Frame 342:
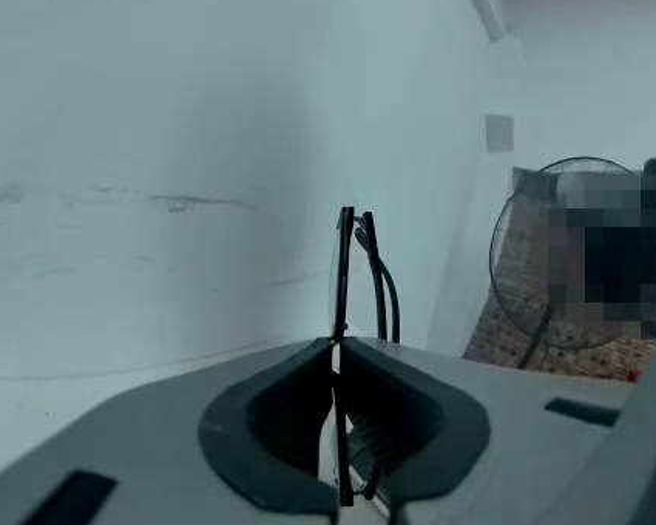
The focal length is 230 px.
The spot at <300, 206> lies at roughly 433 millimetres from the camera.
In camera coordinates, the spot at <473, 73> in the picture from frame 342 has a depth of 729 millimetres.
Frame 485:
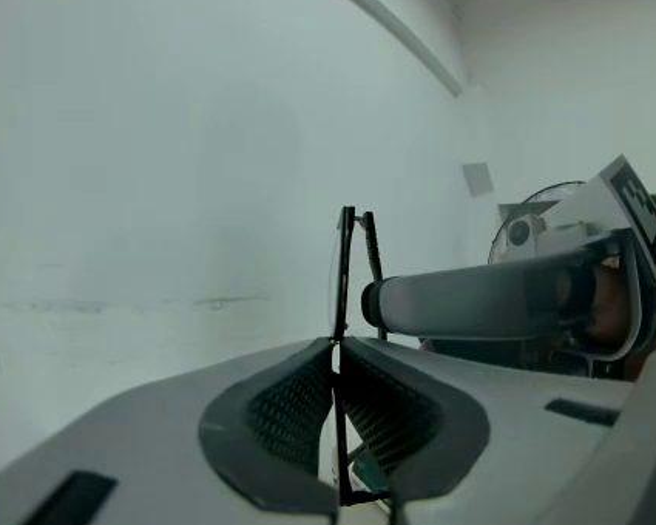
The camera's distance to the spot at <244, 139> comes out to 443 millimetres.
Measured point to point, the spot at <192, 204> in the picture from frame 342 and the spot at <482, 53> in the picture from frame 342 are 1431 millimetres apart.
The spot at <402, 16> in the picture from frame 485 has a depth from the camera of 677 millimetres.
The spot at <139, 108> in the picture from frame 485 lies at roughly 304 millimetres from the camera.
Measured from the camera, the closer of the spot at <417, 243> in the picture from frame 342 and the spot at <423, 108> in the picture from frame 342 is the spot at <423, 108> in the picture from frame 342.
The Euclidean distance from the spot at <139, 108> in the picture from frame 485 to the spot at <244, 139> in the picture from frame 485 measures 221 millimetres.
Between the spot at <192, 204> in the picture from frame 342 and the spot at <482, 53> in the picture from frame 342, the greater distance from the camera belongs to the spot at <482, 53> in the picture from frame 342.
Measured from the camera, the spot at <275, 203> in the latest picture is 510 millimetres away.
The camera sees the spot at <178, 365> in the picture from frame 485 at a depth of 413 millimetres.
